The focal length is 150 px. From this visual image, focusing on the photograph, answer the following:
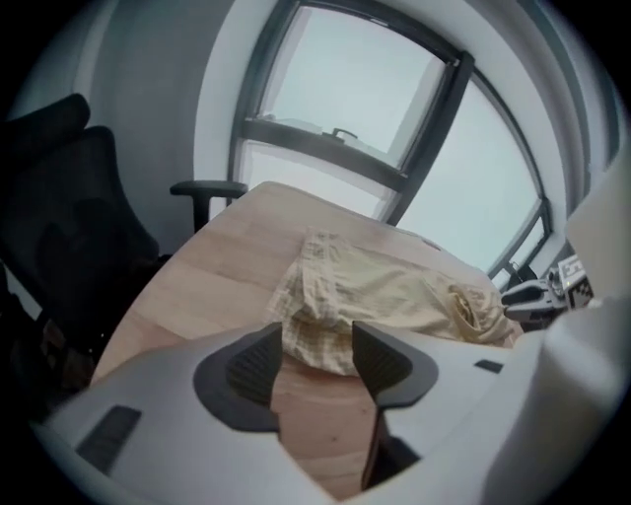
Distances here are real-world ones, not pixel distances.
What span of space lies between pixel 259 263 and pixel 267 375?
138 millimetres

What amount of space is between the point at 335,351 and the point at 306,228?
0.224 meters

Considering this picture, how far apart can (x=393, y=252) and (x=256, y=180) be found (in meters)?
0.787

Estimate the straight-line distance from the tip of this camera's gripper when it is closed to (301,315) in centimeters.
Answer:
4.8

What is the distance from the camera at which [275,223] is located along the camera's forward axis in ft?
0.896

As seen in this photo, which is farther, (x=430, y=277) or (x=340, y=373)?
(x=430, y=277)

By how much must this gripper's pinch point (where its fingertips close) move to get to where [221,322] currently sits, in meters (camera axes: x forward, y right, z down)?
(0.007, -0.096, 0.012)

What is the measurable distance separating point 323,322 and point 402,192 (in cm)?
81.0

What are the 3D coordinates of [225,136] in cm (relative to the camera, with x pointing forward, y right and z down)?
(49.8, -40.2, -50.9)

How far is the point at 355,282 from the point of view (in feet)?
0.691

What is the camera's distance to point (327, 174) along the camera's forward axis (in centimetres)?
73.8

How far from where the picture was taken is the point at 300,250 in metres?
0.237

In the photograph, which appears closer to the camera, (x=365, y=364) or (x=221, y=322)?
(x=365, y=364)

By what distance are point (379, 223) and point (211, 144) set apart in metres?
0.716

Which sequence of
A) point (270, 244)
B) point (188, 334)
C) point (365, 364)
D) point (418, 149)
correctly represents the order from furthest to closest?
point (418, 149) > point (270, 244) > point (188, 334) > point (365, 364)

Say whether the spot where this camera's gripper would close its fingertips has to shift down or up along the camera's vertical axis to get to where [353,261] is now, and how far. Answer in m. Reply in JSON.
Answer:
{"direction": "up", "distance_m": 0.035}

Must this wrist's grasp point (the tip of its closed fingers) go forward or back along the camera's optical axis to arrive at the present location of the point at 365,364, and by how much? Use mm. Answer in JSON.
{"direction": "back", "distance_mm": 38}

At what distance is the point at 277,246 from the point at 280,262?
36 millimetres

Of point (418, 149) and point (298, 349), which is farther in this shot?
point (418, 149)

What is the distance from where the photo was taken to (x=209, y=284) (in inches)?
5.50

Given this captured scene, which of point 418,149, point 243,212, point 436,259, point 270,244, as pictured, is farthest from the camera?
point 418,149

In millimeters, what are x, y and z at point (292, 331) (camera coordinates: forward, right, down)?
(140, -24, 82)

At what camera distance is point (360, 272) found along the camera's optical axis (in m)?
0.236

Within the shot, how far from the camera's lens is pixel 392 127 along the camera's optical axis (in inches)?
22.83

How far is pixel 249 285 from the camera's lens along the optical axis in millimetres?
158

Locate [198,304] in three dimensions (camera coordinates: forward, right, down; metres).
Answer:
(0.119, -0.116, 0.052)

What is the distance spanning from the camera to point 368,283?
0.713 feet
